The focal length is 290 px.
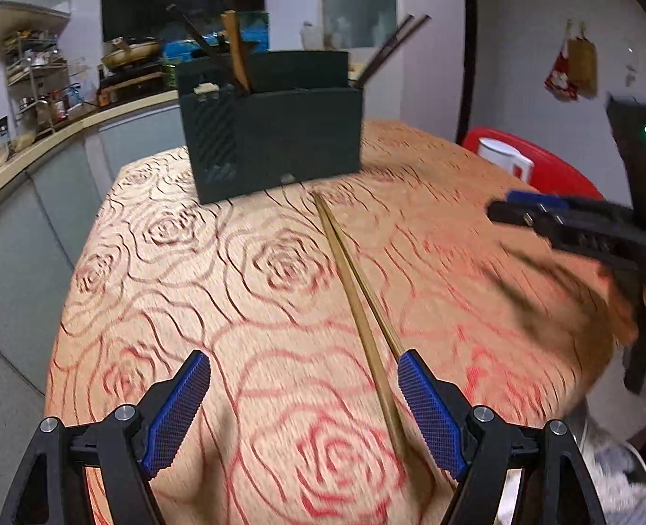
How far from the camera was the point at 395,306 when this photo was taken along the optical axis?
0.631 feet

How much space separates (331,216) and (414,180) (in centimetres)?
15.6

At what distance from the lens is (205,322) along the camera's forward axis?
0.178 meters

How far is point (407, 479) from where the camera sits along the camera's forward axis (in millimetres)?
104

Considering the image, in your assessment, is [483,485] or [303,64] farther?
[303,64]

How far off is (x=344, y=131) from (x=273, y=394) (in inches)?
11.67

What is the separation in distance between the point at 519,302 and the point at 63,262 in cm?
100.3

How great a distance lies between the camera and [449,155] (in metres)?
0.470

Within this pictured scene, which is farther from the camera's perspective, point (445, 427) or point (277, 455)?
point (277, 455)

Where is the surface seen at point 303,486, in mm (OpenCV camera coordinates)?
(-7, 101, 103)

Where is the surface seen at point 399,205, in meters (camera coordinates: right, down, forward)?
(0.084, -0.063, 0.307)

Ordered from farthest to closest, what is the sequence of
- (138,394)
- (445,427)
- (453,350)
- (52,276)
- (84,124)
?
1. (84,124)
2. (52,276)
3. (453,350)
4. (138,394)
5. (445,427)

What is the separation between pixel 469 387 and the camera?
143 millimetres

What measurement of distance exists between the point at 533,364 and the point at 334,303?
148 mm

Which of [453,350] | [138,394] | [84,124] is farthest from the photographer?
[84,124]

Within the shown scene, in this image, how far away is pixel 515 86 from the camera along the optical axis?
150.1 centimetres

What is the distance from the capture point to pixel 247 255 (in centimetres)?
23.2

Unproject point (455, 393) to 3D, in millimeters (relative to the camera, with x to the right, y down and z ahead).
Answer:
(45, 42, 82)

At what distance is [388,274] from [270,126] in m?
0.196

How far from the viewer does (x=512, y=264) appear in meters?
0.233

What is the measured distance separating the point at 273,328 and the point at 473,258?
18.1 centimetres

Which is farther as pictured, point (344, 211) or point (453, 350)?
point (344, 211)

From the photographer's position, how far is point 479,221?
290 millimetres
